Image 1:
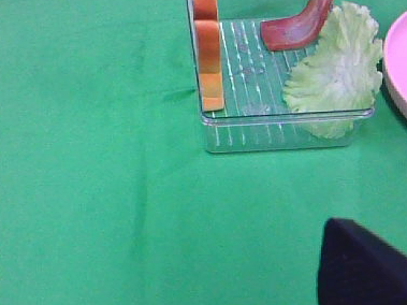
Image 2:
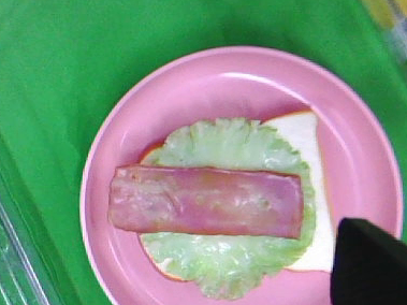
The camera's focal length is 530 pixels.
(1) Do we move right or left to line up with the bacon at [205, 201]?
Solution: Right
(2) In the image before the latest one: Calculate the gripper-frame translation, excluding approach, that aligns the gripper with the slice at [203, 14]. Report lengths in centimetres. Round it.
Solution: 4 cm right, 0 cm up
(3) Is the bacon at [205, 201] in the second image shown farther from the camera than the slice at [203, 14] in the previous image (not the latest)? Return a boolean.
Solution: False
